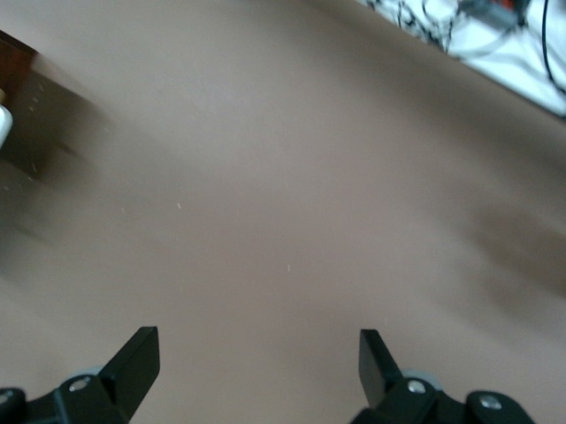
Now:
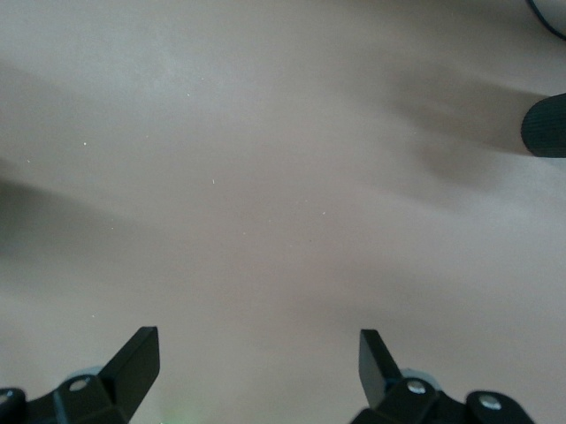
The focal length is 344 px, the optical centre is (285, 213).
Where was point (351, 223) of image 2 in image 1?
[409, 335]
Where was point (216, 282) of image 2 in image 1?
[266, 359]
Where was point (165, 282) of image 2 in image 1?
[217, 348]
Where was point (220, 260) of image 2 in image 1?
[276, 339]
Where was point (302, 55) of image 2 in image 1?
[400, 172]
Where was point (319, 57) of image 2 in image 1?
[414, 178]
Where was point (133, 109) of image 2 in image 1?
[234, 183]
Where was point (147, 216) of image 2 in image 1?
[217, 282]
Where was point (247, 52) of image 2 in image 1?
[350, 158]
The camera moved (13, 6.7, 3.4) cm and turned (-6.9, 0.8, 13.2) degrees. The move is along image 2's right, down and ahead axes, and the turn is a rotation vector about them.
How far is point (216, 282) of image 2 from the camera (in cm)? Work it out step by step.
Match in image 1: (266, 359)
Lens distortion: small
Corrected for the turn = (266, 359) rotated by (6.9, -0.8, -13.2) degrees = (290, 314)
Parallax in x = 290 - 216 = 74 px
Pixels from centre = 290 - 285 = 5 px
Depth = (focal length × move right - pixels from centre × move ahead) / parallax = (344 × 13 - 5 × 3.4) / 74 = (4472 - 17) / 74 = 4455 / 74 = 60.2 cm
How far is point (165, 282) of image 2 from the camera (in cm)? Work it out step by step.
Match in image 1: (217, 348)
Lens distortion: small
Corrected for the turn = (217, 348) rotated by (6.9, -0.8, -13.2) degrees = (242, 315)
Parallax in x = 242 - 165 = 77 px
Pixels from centre = 242 - 285 = -43 px
Depth = (focal length × move right - pixels from centre × move ahead) / parallax = (344 × 13 - (-43) × 3.4) / 77 = (4472 - (-146.2)) / 77 = 4618.2 / 77 = 60.0 cm
